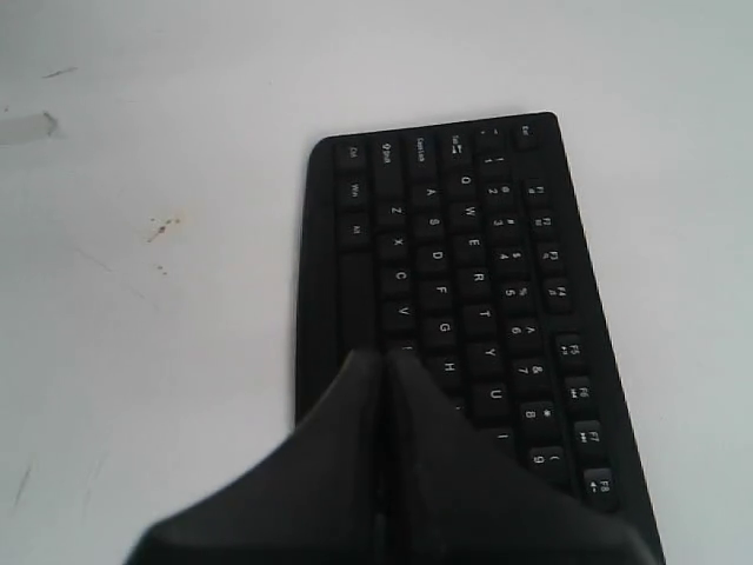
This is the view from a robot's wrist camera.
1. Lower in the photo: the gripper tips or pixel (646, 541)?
In the photo, pixel (646, 541) appears lower than the gripper tips.
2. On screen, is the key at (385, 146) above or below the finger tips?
The key at (385, 146) appears above the finger tips in the photo.
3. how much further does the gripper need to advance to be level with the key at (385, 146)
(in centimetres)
I'd say 21.6 cm.
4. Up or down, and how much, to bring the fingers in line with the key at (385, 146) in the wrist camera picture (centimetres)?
Jog 2.1 cm up.
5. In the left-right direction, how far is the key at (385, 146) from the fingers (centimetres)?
That's 0.6 cm to the right.
